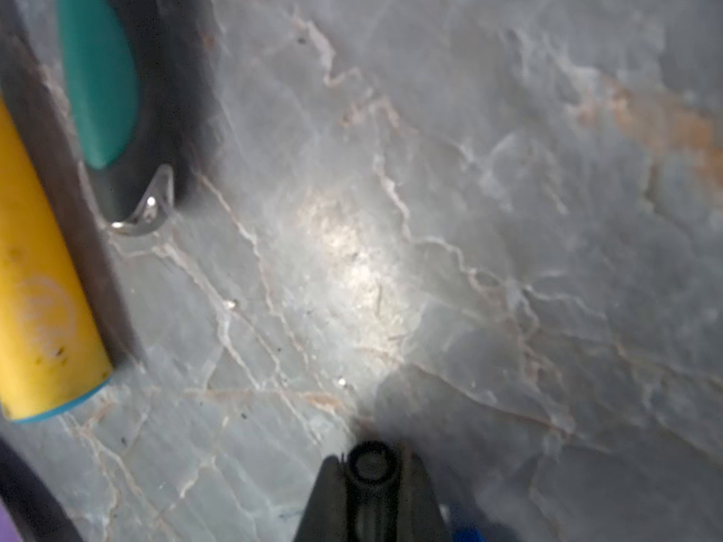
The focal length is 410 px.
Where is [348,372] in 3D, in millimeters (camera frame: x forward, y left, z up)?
(99, 3, -22)

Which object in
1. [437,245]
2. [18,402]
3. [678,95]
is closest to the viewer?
[678,95]

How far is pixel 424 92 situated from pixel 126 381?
118mm

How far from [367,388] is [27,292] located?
89mm

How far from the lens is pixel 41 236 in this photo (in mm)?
110

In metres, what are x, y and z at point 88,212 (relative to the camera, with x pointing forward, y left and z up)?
(0.117, 0.077, 0.016)

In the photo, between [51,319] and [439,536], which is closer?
[439,536]

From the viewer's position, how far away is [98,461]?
0.476ft

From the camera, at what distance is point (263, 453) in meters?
0.115

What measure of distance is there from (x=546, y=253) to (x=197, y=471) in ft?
0.376

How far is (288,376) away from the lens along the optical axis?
0.346ft

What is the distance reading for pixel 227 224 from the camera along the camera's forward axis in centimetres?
10.0

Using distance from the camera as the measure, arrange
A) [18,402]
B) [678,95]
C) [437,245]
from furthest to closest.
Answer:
1. [18,402]
2. [437,245]
3. [678,95]

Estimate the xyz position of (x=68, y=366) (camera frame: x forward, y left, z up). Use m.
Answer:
(0.112, 0.077, -0.023)

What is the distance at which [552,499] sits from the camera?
8.8cm

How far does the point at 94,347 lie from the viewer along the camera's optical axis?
11.9cm

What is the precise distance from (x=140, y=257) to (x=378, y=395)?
0.241 ft

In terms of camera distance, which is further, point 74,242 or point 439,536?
point 74,242

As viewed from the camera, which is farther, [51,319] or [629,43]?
[51,319]

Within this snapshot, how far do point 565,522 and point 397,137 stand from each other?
0.270 ft

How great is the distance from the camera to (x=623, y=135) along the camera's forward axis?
6.6 centimetres

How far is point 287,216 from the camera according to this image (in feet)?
0.307

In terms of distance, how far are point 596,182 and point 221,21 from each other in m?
0.082
